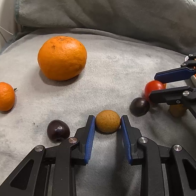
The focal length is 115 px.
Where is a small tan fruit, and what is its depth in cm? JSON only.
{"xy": [107, 121], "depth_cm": 11.0}
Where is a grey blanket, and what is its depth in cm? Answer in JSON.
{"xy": [119, 54], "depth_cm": 22.4}
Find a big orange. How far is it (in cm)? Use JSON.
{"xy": [62, 58], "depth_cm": 12.3}
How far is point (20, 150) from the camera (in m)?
0.080
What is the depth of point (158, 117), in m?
0.146
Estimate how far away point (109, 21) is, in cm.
24.7
